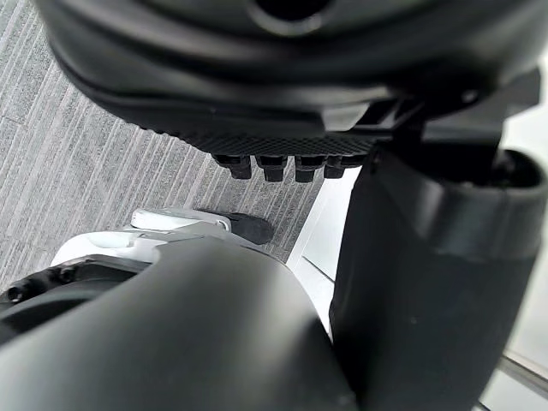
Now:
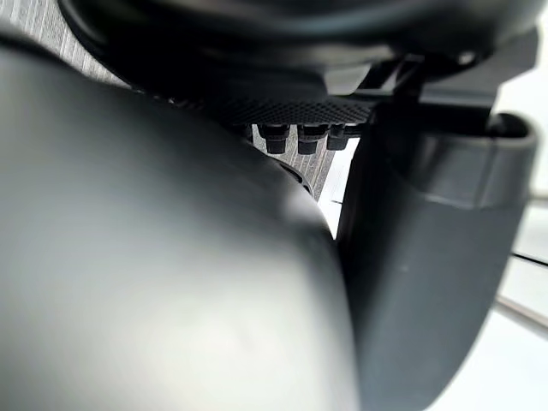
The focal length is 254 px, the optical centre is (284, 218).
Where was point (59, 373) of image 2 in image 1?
out of view
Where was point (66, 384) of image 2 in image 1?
out of view
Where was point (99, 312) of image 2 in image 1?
out of view
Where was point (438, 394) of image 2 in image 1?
out of view
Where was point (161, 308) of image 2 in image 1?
out of view
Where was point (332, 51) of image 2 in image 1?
moved
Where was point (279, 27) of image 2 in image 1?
moved
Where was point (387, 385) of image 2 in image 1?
out of view
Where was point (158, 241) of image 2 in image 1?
out of view
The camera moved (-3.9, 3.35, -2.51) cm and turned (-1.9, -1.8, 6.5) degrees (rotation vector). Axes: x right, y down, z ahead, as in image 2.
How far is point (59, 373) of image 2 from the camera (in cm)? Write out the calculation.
Same point in image 1: out of view, so can't triangulate
Depth by eye ~ 3.6 cm
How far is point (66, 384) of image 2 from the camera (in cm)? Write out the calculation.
Same point in image 1: out of view, so can't triangulate
Depth by eye ~ 3.6 cm
